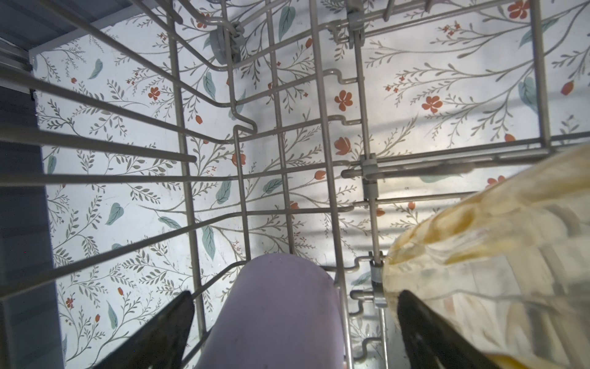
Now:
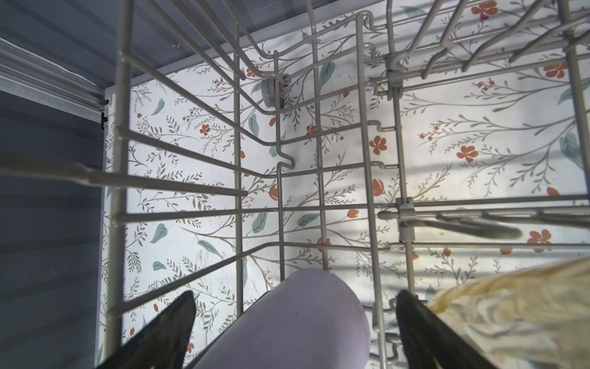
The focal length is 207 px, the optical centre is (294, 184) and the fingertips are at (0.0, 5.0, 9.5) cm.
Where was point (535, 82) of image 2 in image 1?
[499, 24]
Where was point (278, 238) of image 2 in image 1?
[241, 207]
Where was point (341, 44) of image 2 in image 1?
out of view
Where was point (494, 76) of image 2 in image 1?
[457, 17]
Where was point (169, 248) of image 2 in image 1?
[128, 228]
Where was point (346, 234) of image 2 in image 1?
[314, 196]
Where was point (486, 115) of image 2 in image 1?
[451, 62]
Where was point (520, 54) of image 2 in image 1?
out of view
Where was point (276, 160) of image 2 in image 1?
[234, 123]
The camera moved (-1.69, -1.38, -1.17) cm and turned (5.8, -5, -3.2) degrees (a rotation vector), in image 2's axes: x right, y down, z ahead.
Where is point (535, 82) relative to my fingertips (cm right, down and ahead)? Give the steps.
Same point in image 1: (499, 24)
Lens distortion: small, but non-square pixels can throw off triangulation
Estimated depth ~ 17.1 cm
Right of the camera ~ 20.0 cm
Down from the camera ~ -7.9 cm
Offset = (right, down, depth) - fingertips = (20.0, -7.9, 17.1) - (0.0, 5.0, 9.5) = (20.0, -12.9, 7.6) cm
If I closed now, would that point be between the fingertips? no
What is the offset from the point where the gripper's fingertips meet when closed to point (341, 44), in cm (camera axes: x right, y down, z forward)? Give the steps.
Same point in image 1: out of view, so can't triangulate
Estimated depth ~ 22.6 cm
Right of the camera ~ 5.1 cm
Down from the camera ~ -14.3 cm
Offset = (right, down, depth) - fingertips = (5.1, -14.3, 22.6) - (0.0, 5.0, 9.5) = (5.1, -19.3, 13.1) cm
If I closed now, would that point be between the fingertips? no
